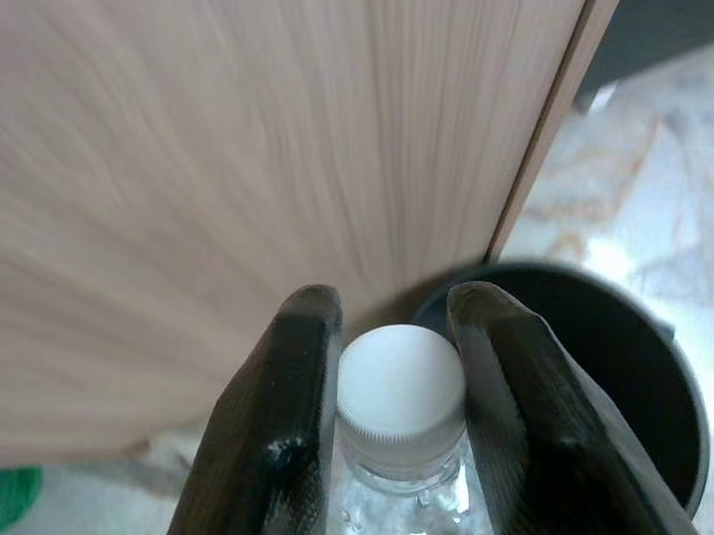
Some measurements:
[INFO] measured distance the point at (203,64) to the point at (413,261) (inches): 12
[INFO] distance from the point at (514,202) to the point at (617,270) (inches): 19
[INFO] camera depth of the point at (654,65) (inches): 32
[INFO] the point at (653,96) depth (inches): 35
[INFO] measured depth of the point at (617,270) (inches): 30
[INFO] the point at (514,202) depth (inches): 15
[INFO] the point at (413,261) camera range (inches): 17
